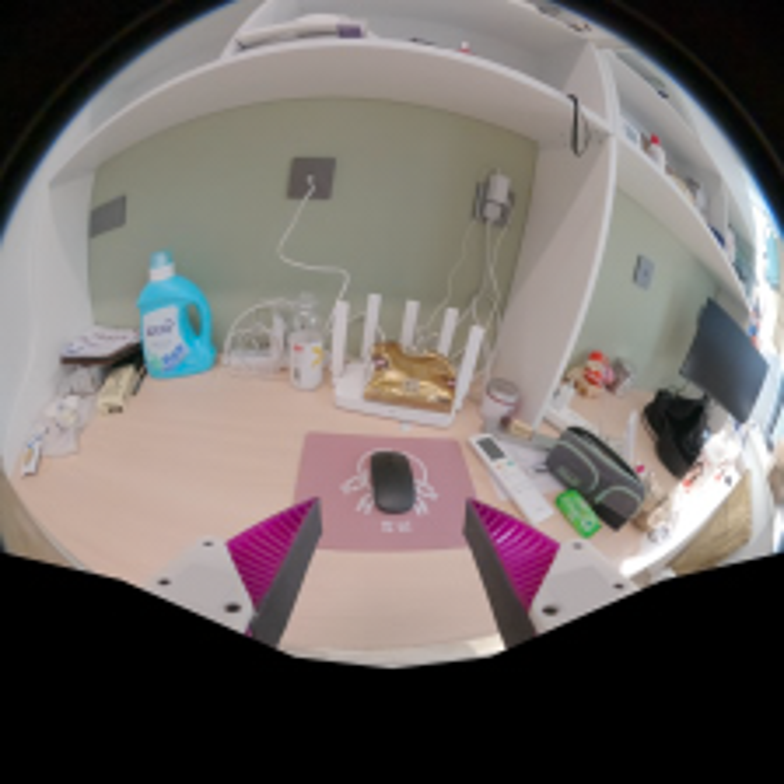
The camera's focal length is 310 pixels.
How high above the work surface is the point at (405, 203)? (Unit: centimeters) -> Around 36.8 centimetres
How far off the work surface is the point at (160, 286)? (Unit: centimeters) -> Around 20.8 centimetres
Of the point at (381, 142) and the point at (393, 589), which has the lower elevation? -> The point at (393, 589)
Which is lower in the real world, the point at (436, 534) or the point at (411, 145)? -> The point at (436, 534)
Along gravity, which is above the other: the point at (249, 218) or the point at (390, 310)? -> The point at (249, 218)
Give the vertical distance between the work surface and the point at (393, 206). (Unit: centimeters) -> Around 35.8 centimetres
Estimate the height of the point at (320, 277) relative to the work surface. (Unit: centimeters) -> Around 19.3 centimetres
